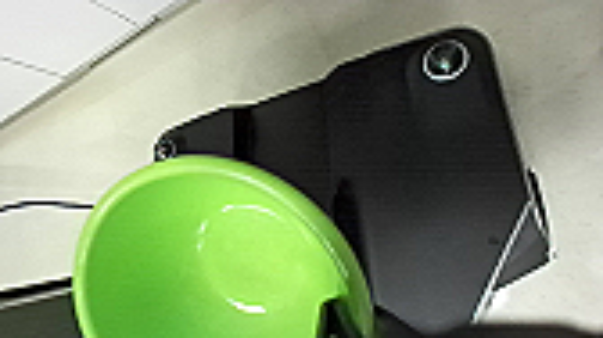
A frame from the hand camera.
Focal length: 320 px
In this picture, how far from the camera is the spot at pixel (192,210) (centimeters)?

About 16.4 centimeters.

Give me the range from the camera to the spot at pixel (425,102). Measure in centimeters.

Approximately 43.1 centimeters.

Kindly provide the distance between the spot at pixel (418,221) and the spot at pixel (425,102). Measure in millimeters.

About 157 millimeters apart.

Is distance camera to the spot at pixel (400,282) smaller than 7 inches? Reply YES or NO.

NO

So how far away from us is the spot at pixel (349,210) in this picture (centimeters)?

The depth is 44.2 centimeters.

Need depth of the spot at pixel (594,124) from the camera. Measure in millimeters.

About 567 millimeters.

